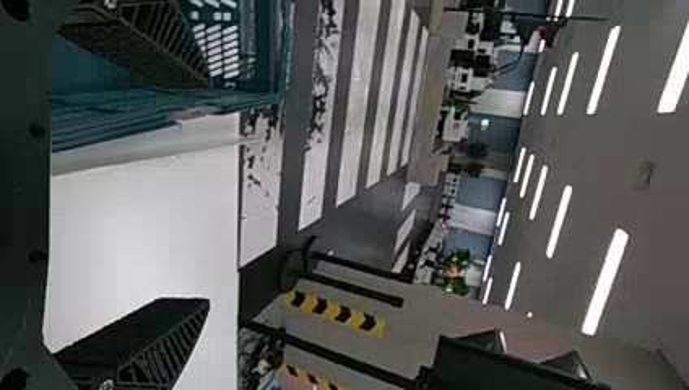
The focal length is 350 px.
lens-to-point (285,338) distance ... 1.8m
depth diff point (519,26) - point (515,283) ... -2.5m
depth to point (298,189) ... 2.6m
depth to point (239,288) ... 2.1m
